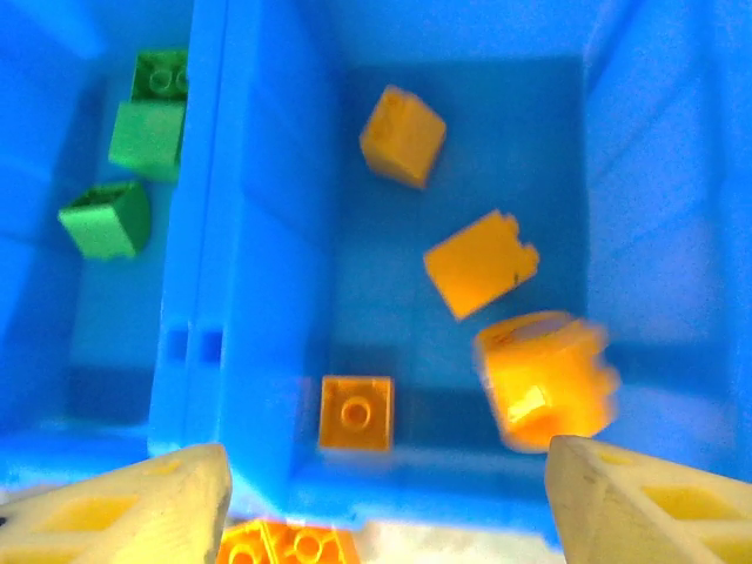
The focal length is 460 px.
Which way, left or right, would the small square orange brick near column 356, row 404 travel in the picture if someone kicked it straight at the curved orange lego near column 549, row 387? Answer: Right
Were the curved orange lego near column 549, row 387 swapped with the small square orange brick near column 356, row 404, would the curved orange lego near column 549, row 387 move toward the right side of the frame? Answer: No
